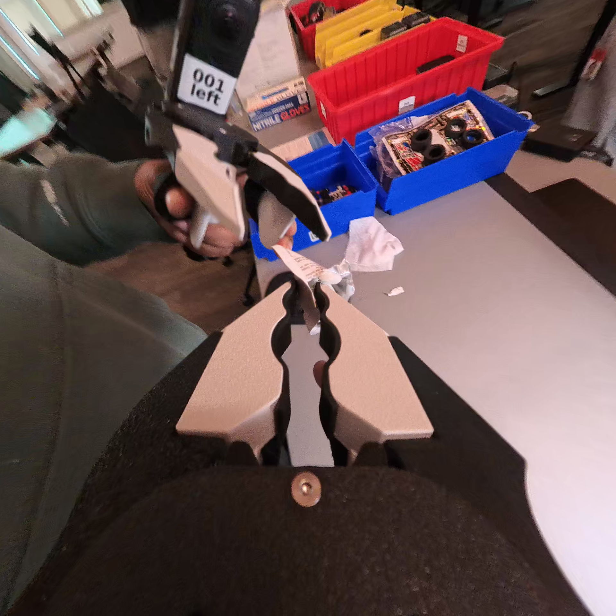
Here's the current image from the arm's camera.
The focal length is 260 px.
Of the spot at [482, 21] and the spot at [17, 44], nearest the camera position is the spot at [482, 21].
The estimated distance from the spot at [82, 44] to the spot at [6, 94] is two hundred seven centimetres.
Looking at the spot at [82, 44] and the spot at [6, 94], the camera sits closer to the spot at [6, 94].
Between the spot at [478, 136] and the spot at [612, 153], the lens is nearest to the spot at [478, 136].
